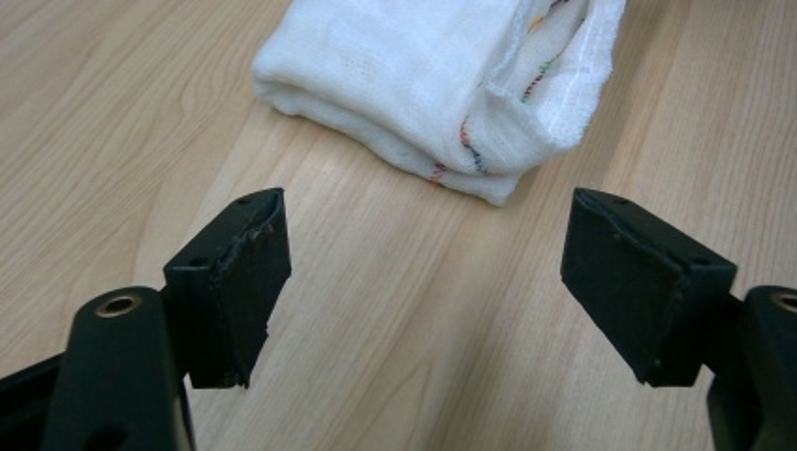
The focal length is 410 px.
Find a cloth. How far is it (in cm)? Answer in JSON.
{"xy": [442, 85], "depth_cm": 15.0}
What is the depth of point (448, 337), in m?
0.139
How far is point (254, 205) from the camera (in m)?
0.090
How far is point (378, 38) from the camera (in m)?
0.158
